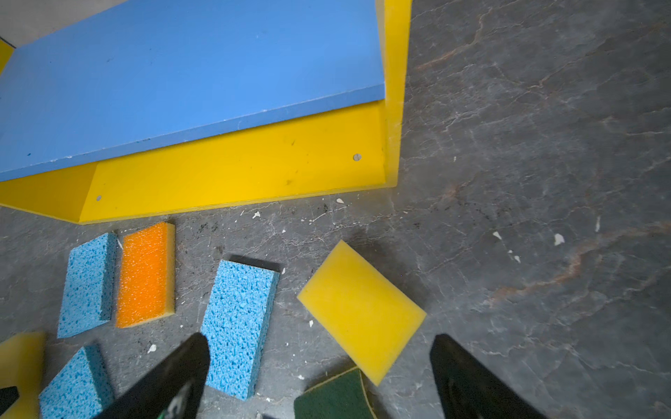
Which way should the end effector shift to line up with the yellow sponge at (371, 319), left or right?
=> Right
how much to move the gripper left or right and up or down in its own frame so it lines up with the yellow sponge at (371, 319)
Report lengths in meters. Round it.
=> 0.05 meters right, 0.09 meters down
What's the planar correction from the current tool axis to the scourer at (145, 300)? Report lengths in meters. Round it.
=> 0.21 meters left, 0.14 meters down
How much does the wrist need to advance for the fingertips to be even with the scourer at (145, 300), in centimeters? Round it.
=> 15 centimeters
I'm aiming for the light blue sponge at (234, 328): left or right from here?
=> Left
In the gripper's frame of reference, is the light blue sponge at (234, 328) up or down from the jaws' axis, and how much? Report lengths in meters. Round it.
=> 0.14 meters down
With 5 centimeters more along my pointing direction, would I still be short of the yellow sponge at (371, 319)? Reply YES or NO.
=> YES
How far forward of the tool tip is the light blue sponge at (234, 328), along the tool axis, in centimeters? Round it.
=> 11 centimeters
